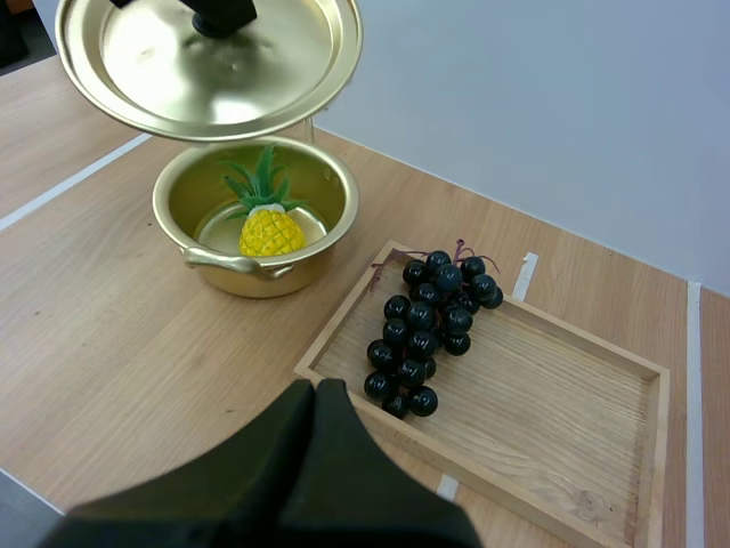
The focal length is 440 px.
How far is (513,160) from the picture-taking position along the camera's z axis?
0.468 meters

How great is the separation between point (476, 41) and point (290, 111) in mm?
245

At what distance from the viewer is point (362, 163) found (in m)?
0.524

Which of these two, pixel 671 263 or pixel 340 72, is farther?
pixel 671 263

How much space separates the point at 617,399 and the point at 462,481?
0.152 metres

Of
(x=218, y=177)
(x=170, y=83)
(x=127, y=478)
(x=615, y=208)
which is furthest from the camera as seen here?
(x=615, y=208)

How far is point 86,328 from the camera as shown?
34.8 cm

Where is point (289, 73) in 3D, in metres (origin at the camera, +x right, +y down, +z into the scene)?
(-0.047, -0.122, 0.261)

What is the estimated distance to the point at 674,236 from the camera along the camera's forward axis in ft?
1.452

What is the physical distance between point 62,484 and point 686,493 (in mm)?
430

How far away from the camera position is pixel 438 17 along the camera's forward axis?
40.6cm

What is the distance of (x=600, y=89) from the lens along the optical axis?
0.385 m

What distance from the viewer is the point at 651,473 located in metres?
0.305

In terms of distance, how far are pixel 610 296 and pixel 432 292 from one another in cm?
21.7

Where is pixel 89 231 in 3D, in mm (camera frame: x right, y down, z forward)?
(-260, -44, 410)

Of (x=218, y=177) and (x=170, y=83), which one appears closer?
(x=170, y=83)

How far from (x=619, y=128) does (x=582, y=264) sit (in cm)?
13.7

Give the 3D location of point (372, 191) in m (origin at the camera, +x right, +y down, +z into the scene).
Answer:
(0.005, -0.097, 0.495)

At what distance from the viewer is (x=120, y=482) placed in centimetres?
28.3

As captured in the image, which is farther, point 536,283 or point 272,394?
point 536,283

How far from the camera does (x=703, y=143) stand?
1.232 feet

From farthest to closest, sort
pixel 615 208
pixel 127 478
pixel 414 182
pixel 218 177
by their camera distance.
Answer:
pixel 414 182, pixel 615 208, pixel 218 177, pixel 127 478

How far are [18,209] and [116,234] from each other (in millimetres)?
100
